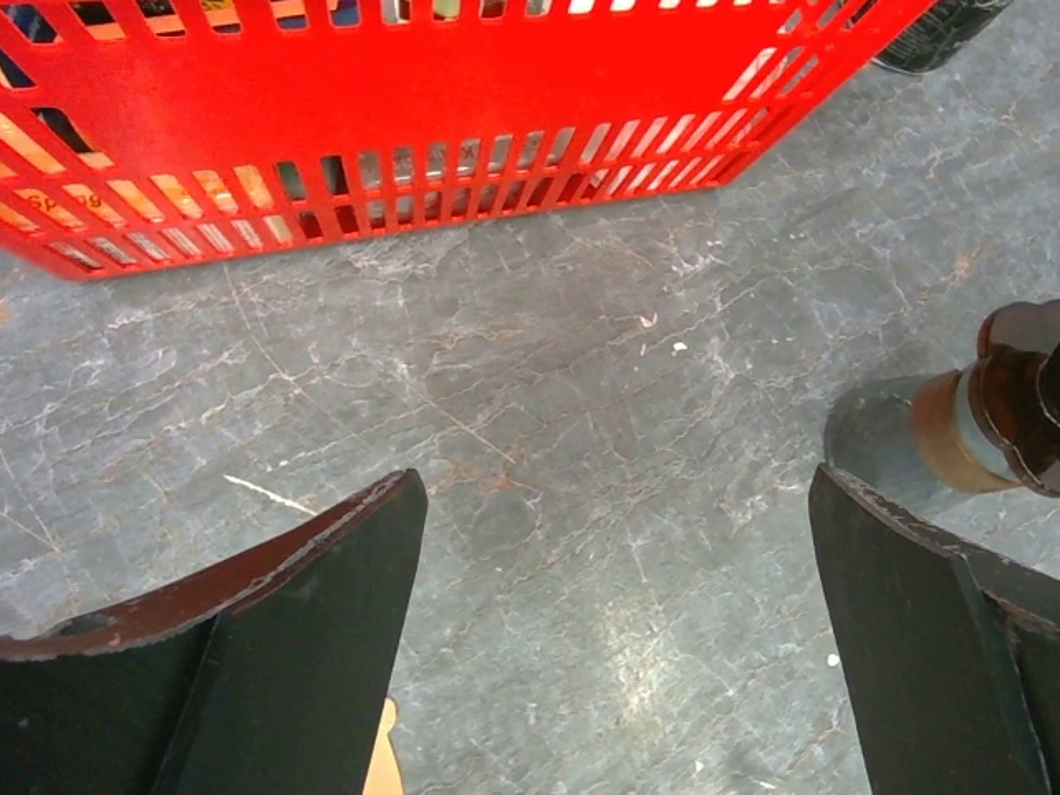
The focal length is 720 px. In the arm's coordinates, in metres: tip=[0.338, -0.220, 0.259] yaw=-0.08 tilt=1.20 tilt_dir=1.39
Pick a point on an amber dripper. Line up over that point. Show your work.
Amber dripper: at (1035, 421)
Spot straight below the gripper: (504, 572)
Offset right in the picture ≈ 0.222 m
Offset up in the picture ≈ 0.060 m
Picture right, in the arm's axes = (cos(yaw), sin(yaw)) = (cos(-0.08), sin(-0.08)) = (0.997, -0.080)
Picture up, in the arm's axes = (-sin(yaw), cos(yaw)) = (0.080, 0.997)
Move = offset right * picture right + offset up * picture up = 0.222 * (0.997, -0.080) + 0.060 * (0.080, 0.997) = (0.226, 0.042) m
New position = tip + move = (0.338, -0.220) + (0.226, 0.042) = (0.564, -0.178) m
Distance to move = sqrt(0.226^2 + 0.042^2) = 0.230 m
Lined up already (within 0.02 m)? 0.230 >= 0.02, so no
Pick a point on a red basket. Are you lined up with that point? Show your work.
Red basket: at (148, 136)
Spot straight below the gripper: (504, 572)
Offset right in the picture ≈ -0.144 m
Offset up in the picture ≈ 0.136 m
Picture right, in the arm's axes = (cos(yaw), sin(yaw)) = (cos(-0.08), sin(-0.08)) = (0.997, -0.080)
Picture up, in the arm's axes = (-sin(yaw), cos(yaw)) = (0.080, 0.997)
Move = offset right * picture right + offset up * picture up = -0.144 * (0.997, -0.080) + 0.136 * (0.080, 0.997) = (-0.133, 0.147) m
New position = tip + move = (0.338, -0.220) + (-0.133, 0.147) = (0.205, -0.073) m
Distance to move = sqrt((-0.133)^2 + 0.147^2) = 0.198 m
Lined up (within 0.02 m)? 0.198 >= 0.02, so no
